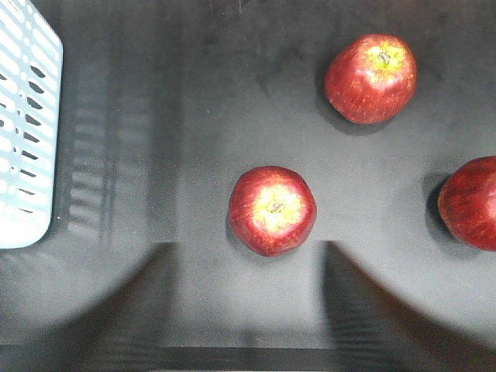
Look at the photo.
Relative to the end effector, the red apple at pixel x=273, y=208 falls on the right.
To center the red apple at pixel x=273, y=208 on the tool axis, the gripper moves 0.021 meters to the right and 0.057 meters down.
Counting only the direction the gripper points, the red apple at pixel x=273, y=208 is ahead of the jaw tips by 0.159 meters.
